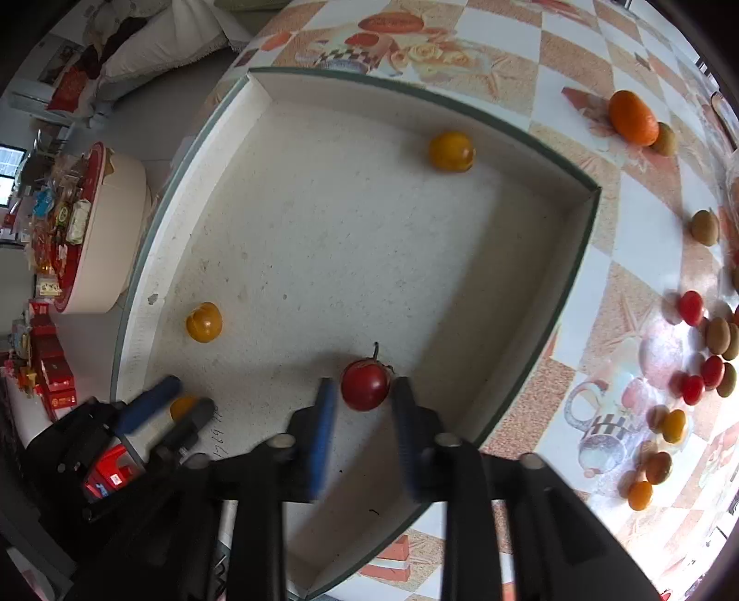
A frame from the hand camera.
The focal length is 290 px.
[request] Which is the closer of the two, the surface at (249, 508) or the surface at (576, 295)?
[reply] The surface at (249, 508), I think.
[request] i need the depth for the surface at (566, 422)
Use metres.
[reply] The surface at (566, 422) sits about 0.114 metres away.
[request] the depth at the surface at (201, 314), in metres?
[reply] Looks like 0.136 metres.
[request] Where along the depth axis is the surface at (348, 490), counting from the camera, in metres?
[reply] It's about 0.137 metres away.
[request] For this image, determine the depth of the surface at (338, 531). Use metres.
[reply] I'd say 0.139 metres.
